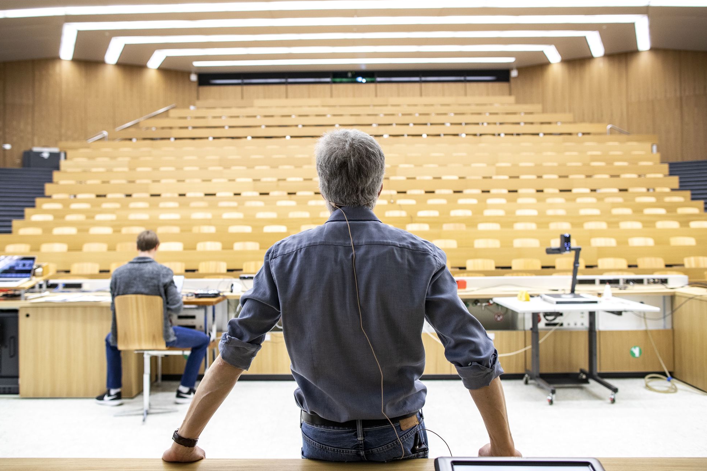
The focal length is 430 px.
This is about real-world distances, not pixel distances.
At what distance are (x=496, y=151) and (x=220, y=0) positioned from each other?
504cm

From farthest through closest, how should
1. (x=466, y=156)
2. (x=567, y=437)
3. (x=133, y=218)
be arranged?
(x=466, y=156) → (x=133, y=218) → (x=567, y=437)

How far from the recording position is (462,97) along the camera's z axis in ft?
31.9

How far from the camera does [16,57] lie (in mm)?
8440

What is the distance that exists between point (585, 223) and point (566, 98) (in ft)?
18.8

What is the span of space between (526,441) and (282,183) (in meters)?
4.89

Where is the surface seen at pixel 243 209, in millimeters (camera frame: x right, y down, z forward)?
(-1418, -340, 5580)

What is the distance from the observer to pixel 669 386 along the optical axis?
2886mm

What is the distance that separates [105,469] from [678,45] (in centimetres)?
1104

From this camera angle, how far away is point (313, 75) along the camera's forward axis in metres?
10.1

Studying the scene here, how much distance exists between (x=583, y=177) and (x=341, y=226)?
667 centimetres

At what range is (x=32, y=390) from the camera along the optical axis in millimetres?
2690

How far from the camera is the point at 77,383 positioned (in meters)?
2.70

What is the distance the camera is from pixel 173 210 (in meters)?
5.44

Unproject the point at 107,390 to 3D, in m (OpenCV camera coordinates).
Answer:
(-1.53, 0.96, 2.69)

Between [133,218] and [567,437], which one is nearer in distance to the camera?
[567,437]

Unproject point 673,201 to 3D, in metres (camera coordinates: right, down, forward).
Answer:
(4.11, -0.44, 5.60)

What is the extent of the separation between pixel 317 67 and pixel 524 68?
4.73 metres

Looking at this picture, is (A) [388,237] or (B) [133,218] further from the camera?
(B) [133,218]

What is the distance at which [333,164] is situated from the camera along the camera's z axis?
731mm

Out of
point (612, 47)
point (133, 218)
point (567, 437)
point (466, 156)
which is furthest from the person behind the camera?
point (612, 47)

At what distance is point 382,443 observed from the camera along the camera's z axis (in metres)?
0.73

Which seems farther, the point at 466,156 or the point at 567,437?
the point at 466,156
